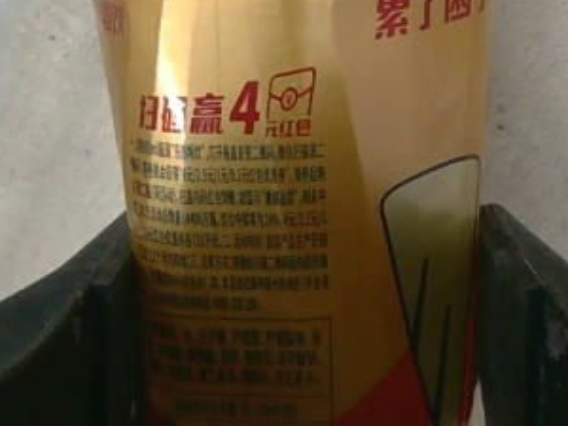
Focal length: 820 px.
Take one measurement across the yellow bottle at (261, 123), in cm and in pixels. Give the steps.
Physical size ~ 5.1 cm
Endpoints: (116, 123), (483, 123)
Size in pixels = 483 - 116 = 367 px
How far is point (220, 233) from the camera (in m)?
0.106
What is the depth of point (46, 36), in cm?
18.6
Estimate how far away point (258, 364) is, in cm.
11.0
